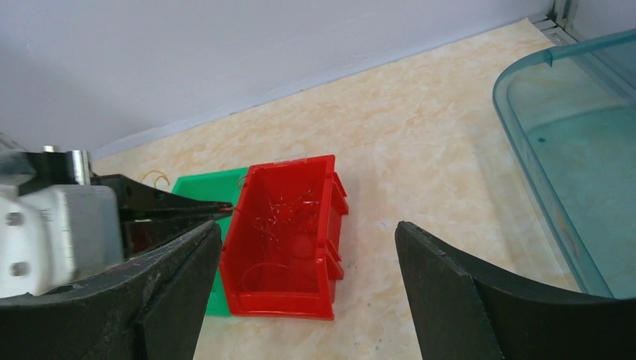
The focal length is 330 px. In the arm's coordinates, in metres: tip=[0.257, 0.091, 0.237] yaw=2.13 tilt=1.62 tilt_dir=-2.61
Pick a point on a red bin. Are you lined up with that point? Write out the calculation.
Red bin: at (279, 266)
Spot straight below the gripper: (395, 359)
Error right in the image ≈ -0.126 m
Error up in the image ≈ 0.117 m
Image right, in the arm's axes = (cos(yaw), sin(yaw)) = (cos(2.13), sin(2.13)) = (-0.531, 0.848)
Image up, in the arm's axes = (-sin(yaw), cos(yaw)) = (-0.848, -0.531)
Move = error right × image right + error up × image up = -0.126 × (-0.531, 0.848) + 0.117 × (-0.848, -0.531) = (-0.032, -0.169) m
Target = tip + move = (0.257, 0.091) + (-0.032, -0.169) = (0.225, -0.078) m
Distance to move = √((-0.032)² + (-0.169)²) = 0.172 m
Lined up (within 0.02 m)? 0.172 ≥ 0.02, so no
